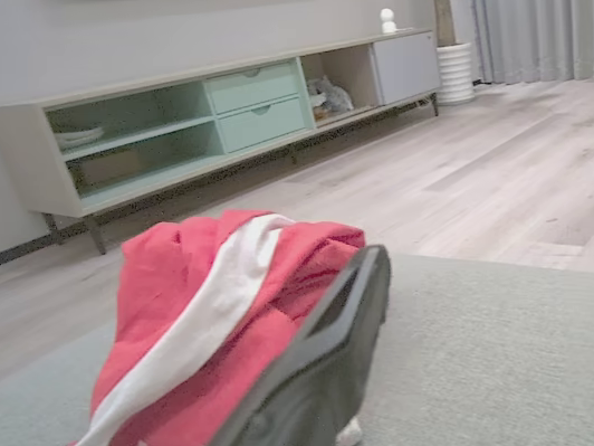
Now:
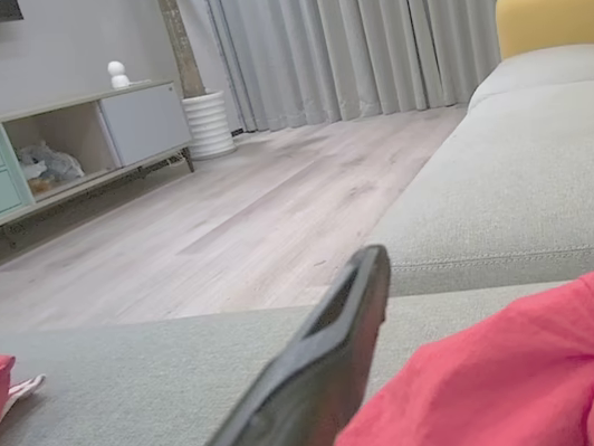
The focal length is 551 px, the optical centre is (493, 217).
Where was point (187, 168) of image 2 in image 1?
[432, 111]
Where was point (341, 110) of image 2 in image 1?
[575, 69]
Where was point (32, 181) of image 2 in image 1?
[315, 109]
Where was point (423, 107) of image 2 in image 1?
out of view
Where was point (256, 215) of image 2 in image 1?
[492, 163]
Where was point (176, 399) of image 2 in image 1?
[499, 353]
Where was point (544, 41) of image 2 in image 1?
out of view
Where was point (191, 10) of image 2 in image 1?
out of view
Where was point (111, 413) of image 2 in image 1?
[436, 351]
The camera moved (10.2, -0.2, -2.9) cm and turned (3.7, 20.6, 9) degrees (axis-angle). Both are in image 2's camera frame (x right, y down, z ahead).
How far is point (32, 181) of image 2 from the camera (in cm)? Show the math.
Same point in image 1: (315, 109)
Lens distortion: too large to triangulate
Depth ≈ 220.3 cm
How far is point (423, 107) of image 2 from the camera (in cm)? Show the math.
Same point in image 1: out of view, so can't triangulate
Depth ≈ 376.9 cm
